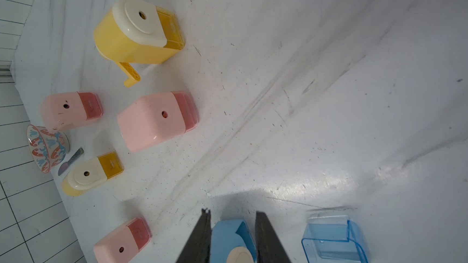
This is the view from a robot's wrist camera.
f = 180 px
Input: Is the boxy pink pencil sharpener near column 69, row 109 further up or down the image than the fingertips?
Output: up
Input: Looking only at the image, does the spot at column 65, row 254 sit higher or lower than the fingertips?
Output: lower
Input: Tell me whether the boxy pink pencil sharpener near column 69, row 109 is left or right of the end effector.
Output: left
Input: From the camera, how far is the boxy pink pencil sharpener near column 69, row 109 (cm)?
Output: 33.6 centimetres
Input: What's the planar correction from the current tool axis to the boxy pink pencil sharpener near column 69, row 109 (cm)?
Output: left 30.6 centimetres, down 4.7 centimetres
